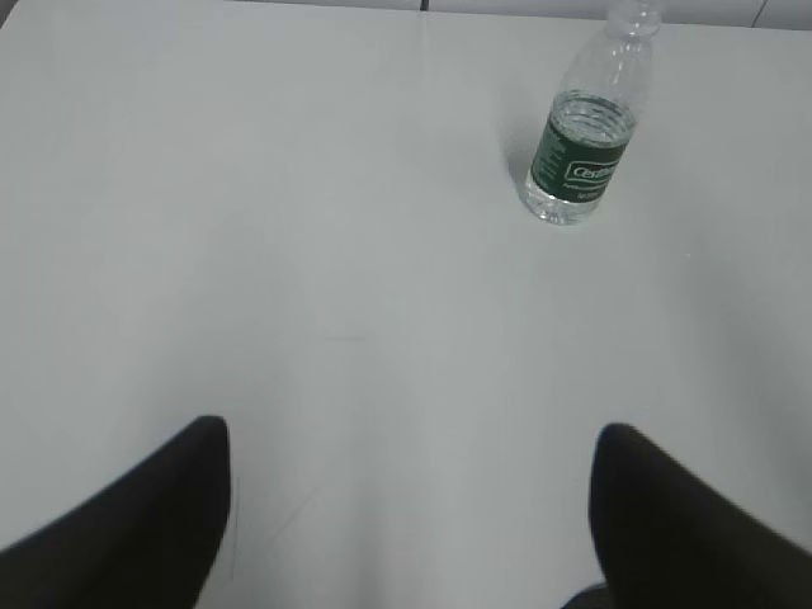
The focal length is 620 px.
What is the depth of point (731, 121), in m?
0.595
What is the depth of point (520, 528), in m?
0.332
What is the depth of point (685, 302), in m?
0.444
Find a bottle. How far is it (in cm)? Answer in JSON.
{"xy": [599, 102], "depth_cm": 41.6}
